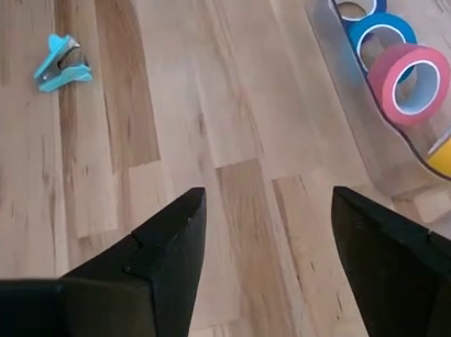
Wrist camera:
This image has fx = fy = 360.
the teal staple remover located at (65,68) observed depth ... 340 mm.
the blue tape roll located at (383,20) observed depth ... 290 mm.
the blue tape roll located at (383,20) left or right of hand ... Right.
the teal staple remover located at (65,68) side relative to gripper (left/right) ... Left.
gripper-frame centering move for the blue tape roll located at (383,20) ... 107 mm to the right, then 45 mm up.
